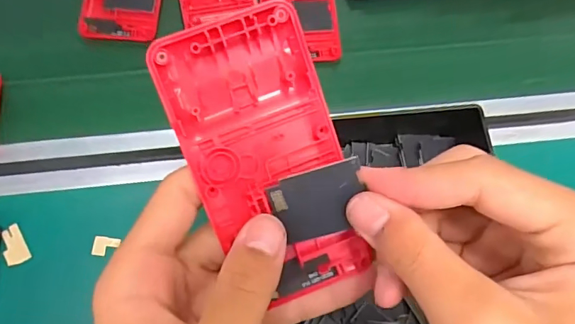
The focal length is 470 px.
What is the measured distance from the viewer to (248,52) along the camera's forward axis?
0.627ft

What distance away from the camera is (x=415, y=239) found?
174 millimetres

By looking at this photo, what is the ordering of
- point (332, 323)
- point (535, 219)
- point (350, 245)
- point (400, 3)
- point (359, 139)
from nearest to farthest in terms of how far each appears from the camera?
point (535, 219) → point (350, 245) → point (332, 323) → point (359, 139) → point (400, 3)

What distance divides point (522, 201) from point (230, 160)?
0.356 feet

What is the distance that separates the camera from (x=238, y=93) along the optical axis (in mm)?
191

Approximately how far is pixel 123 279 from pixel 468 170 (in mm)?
131

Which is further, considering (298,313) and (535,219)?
(298,313)

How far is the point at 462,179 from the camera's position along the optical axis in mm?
171

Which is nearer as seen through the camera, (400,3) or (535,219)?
(535,219)

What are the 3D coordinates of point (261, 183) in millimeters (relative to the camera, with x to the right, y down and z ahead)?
(-11, 9, 192)

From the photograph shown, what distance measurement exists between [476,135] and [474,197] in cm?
14.7

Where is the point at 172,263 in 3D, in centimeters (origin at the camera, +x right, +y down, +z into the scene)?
(-4.6, 4.1, 18.5)

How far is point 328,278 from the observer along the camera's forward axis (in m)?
0.21

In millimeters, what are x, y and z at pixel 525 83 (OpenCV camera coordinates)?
(192, -64, 386)

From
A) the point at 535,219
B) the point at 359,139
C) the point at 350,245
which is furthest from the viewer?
the point at 359,139

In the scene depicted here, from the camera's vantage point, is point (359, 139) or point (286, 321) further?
point (359, 139)

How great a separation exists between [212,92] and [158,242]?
0.06 metres

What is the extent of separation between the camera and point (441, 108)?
0.31 meters

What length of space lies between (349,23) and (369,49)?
0.03 m

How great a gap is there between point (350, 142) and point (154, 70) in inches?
7.18

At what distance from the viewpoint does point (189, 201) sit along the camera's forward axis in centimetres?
19.2

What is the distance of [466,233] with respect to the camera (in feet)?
0.67

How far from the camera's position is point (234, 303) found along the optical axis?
170mm
